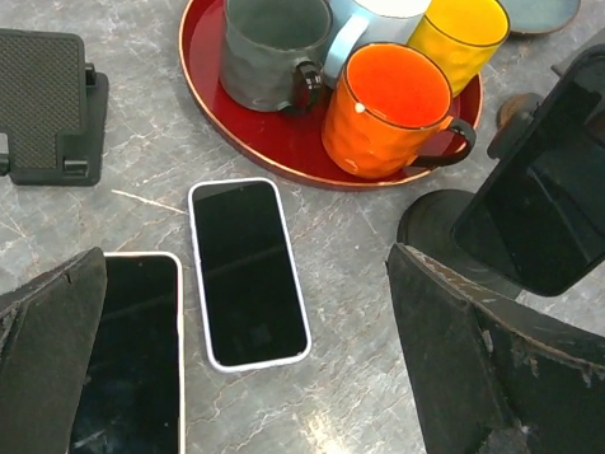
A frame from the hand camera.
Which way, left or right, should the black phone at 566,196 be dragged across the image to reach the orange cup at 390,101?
Left
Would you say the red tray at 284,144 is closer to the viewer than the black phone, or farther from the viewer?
Farther
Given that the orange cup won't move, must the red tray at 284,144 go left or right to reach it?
Right
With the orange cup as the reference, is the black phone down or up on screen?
Down
